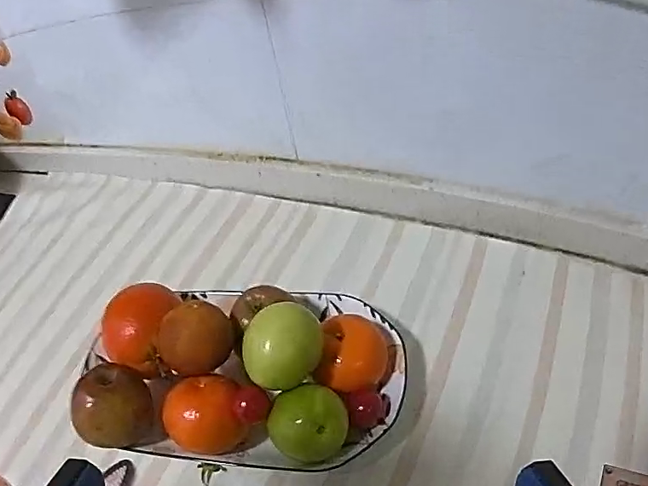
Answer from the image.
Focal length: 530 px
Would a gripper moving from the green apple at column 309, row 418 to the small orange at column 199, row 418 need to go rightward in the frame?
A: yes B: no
B
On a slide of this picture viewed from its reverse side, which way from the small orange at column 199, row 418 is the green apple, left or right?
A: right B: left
B
